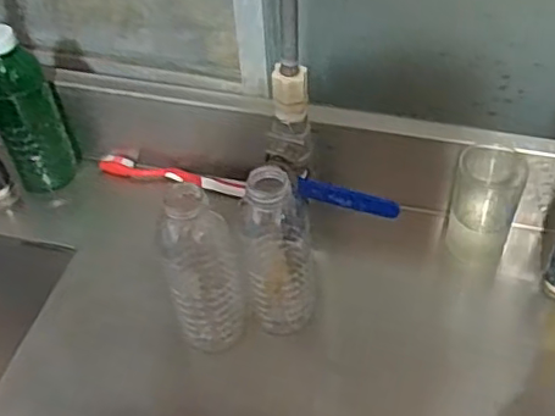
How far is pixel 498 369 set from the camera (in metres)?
0.57

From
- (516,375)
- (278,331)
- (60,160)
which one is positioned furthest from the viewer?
(60,160)

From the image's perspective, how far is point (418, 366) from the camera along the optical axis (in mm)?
603

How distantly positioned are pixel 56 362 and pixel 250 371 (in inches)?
7.28

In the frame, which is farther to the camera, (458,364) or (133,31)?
(133,31)

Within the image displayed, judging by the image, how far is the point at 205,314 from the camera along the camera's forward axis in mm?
583

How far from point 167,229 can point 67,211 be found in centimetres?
30.6

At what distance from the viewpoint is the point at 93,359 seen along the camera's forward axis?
2.138ft

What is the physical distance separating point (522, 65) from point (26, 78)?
1.569ft

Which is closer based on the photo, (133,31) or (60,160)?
(60,160)

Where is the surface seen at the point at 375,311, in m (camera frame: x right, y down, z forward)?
(0.091, 0.096, 0.626)

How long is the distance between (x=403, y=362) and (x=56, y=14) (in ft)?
1.84

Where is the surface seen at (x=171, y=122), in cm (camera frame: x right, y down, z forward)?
(-10.8, -8.8, 71.2)

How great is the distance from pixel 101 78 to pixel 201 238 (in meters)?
0.29

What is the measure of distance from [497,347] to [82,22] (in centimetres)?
58.6

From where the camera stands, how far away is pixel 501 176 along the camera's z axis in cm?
61.0

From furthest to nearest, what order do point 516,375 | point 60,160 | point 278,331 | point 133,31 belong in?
point 133,31 > point 60,160 > point 278,331 > point 516,375

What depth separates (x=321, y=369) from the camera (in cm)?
61.3

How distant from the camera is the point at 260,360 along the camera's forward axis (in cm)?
61.0

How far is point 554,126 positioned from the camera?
664 mm

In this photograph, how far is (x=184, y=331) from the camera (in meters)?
0.60

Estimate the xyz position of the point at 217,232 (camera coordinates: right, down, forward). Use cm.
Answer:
(-4.5, 1.9, 53.1)

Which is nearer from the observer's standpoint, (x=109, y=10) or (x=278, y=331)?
(x=278, y=331)
